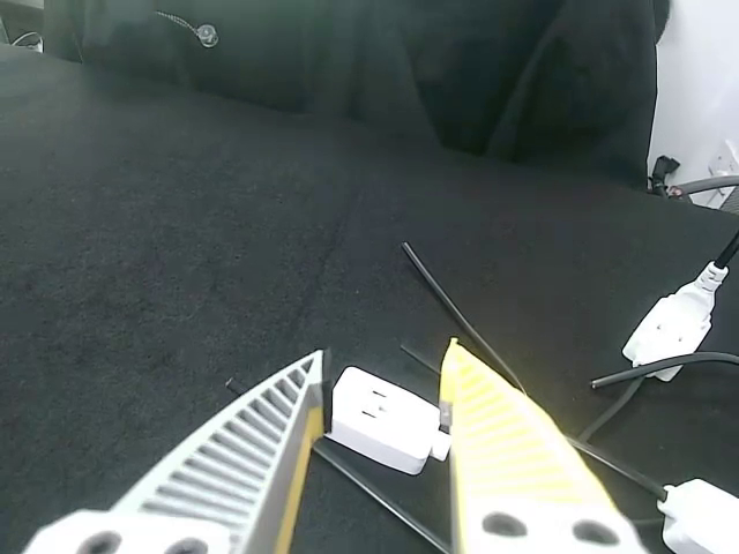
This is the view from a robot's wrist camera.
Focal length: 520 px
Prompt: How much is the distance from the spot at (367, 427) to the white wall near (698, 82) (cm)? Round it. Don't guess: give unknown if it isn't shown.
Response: 154 cm

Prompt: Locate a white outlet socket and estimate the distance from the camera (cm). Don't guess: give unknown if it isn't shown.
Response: (379, 420), 23 cm

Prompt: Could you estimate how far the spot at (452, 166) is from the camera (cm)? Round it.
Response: 42 cm

